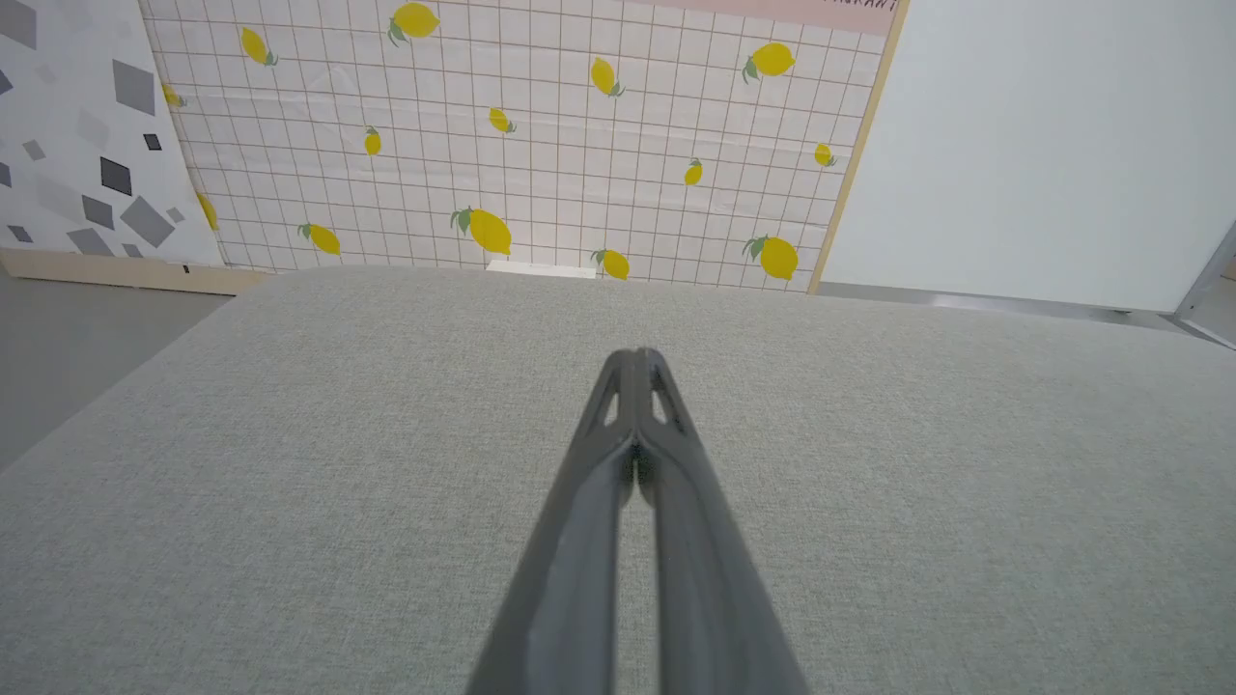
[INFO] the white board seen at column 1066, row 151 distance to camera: 39.2 inches
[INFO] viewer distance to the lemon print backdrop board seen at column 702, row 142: 32.8 inches
